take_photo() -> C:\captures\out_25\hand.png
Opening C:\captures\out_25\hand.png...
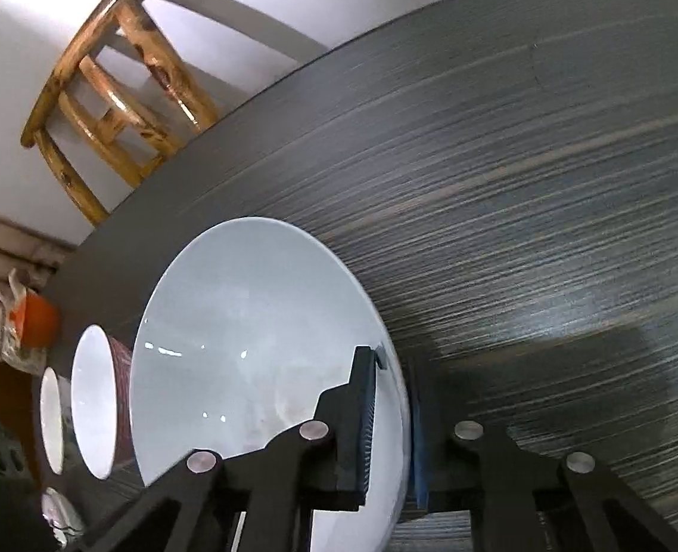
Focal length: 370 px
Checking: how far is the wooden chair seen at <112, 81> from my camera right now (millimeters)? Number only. 367
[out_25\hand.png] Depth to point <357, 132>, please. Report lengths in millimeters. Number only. 204
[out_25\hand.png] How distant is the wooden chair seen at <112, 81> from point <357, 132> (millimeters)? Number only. 395
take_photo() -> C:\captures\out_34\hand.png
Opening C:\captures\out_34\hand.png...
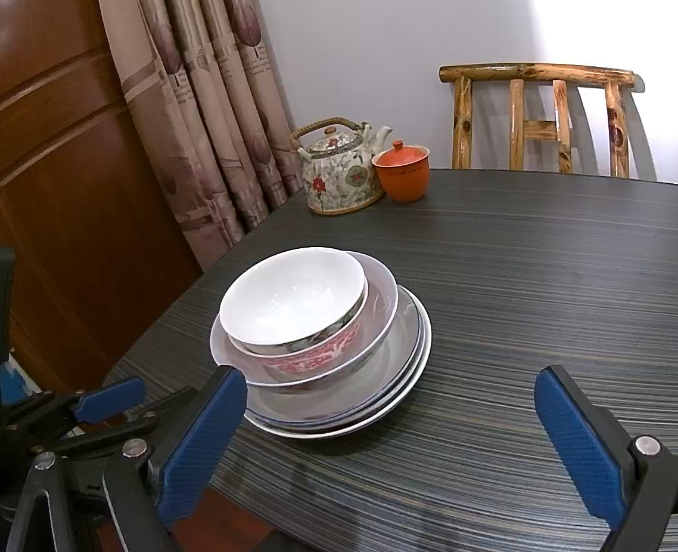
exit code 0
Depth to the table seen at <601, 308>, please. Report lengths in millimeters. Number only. 279
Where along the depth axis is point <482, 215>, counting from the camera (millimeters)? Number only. 463
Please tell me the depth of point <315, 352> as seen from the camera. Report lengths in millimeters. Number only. 232
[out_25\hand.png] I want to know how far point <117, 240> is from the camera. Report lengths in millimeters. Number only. 359
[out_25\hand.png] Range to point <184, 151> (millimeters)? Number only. 316
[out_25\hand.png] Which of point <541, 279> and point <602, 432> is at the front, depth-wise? point <602, 432>
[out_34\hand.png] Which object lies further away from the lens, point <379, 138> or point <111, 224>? point <111, 224>
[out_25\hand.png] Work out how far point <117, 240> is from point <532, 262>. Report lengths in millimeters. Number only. 403
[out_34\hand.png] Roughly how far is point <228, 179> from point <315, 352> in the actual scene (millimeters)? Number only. 797
